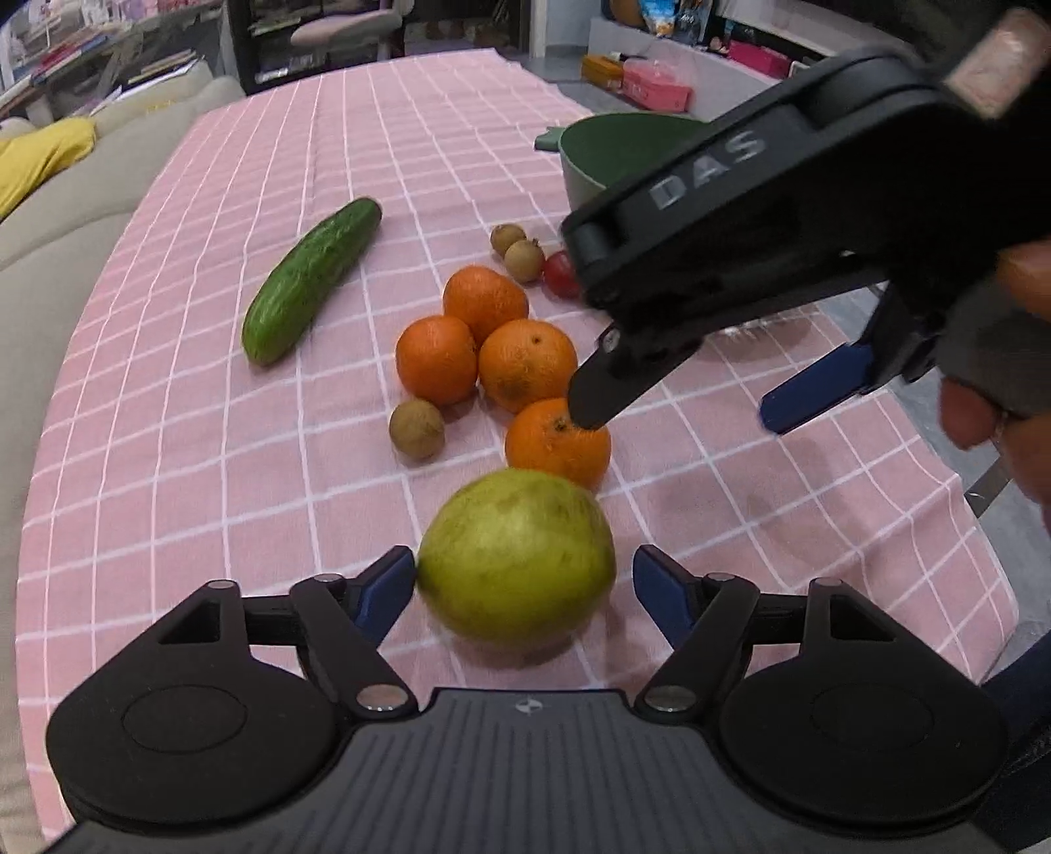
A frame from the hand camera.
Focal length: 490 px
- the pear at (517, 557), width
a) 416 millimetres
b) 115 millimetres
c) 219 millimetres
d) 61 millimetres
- d
